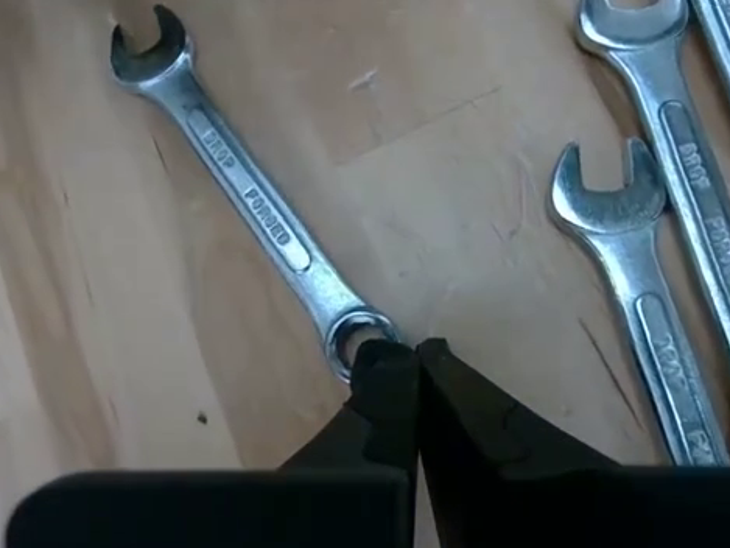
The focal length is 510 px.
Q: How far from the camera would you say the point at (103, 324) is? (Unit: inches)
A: 4.3
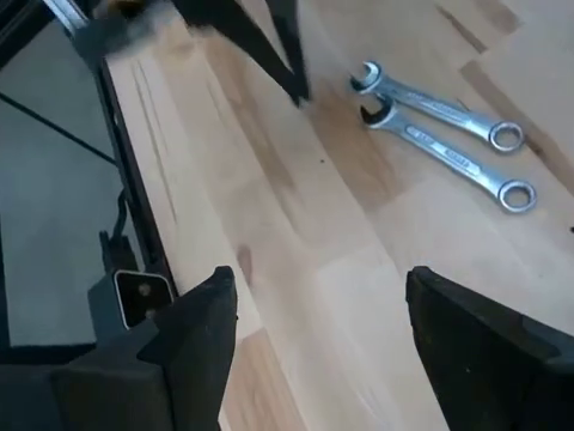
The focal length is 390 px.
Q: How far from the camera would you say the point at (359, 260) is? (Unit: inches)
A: 8.8
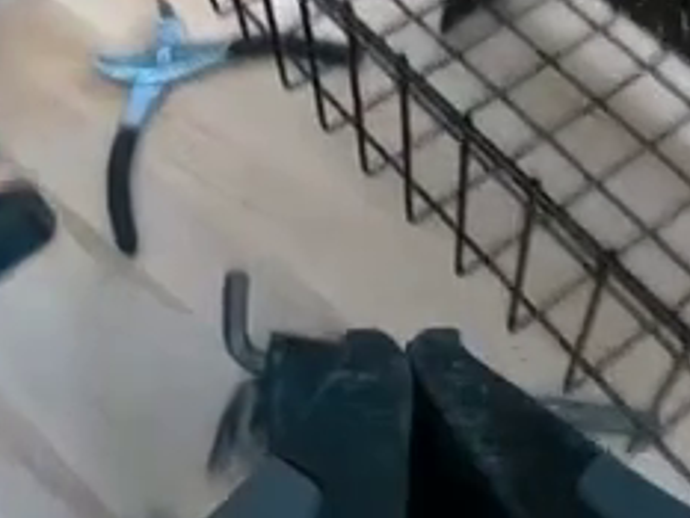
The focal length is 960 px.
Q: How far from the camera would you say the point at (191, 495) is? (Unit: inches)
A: 16.3
